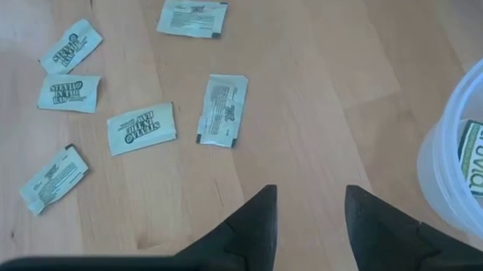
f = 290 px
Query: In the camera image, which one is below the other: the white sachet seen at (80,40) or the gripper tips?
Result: the gripper tips
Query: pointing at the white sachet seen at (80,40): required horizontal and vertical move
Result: left: 8.0in; up: 2.4in
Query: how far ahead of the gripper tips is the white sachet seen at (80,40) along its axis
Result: roughly 7.9in
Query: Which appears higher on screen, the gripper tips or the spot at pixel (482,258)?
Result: the gripper tips
